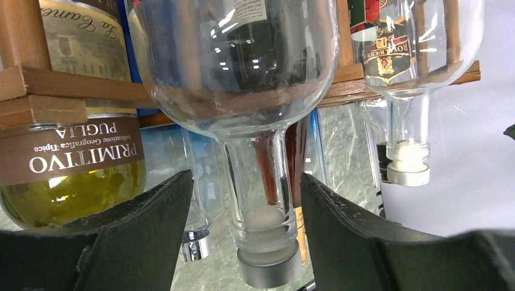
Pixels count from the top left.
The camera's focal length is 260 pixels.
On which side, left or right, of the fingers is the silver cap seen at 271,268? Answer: The answer is right.
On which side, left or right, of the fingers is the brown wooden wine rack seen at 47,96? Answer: The answer is left.
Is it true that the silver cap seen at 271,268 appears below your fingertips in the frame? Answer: Yes.
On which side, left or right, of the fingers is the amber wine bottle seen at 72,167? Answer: The answer is left.
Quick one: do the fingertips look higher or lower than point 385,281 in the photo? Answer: In the photo, the fingertips appear higher than point 385,281.
